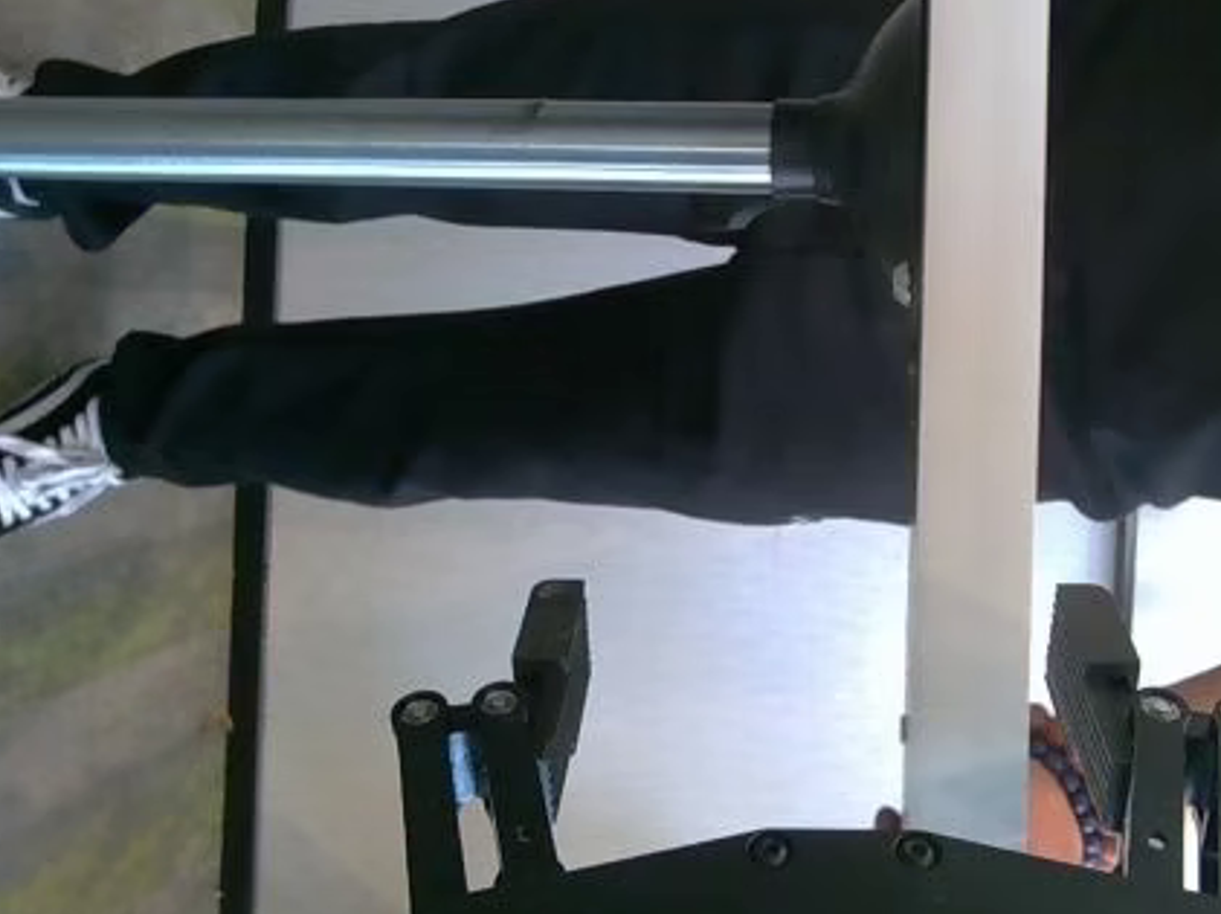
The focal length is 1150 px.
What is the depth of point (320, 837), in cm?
131.3
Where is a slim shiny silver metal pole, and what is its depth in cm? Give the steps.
Position in the image: (642, 146)
Opposite edges: (346, 184), (348, 102)
Span in pixels = √((348 - 346)² + (184 - 102)²) = 82 px
Real span ≈ 2.6 cm
Distance = focal length · real span / span in pixels = 1150 · 2.6 / 82 = 36.5 cm
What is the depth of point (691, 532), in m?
1.241
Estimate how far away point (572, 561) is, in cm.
126.1
